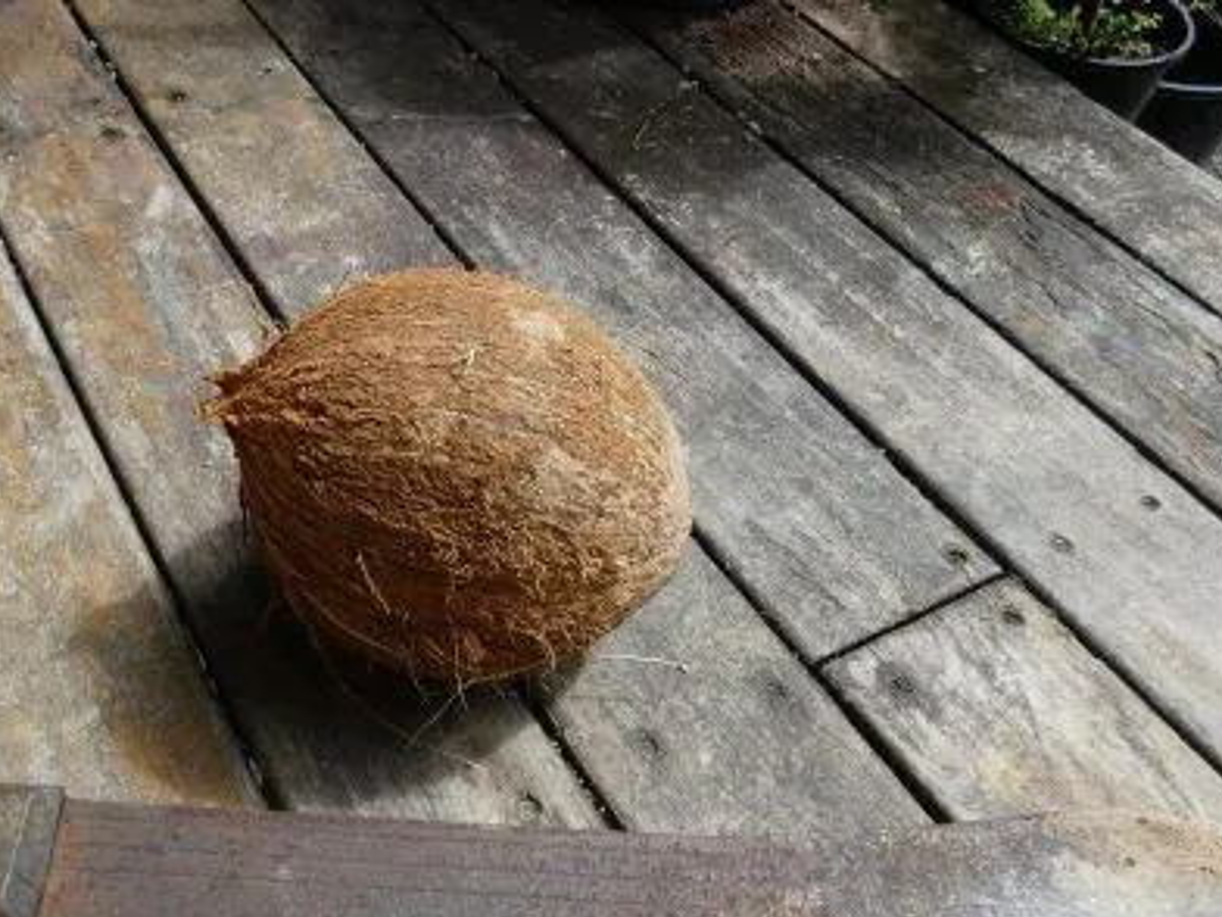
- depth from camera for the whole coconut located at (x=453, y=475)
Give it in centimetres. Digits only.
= 54.2
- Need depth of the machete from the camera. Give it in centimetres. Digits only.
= 56.8
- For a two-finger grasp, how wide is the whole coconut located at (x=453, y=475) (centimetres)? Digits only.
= 13.6
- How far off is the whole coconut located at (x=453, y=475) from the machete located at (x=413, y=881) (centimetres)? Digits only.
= 11.7
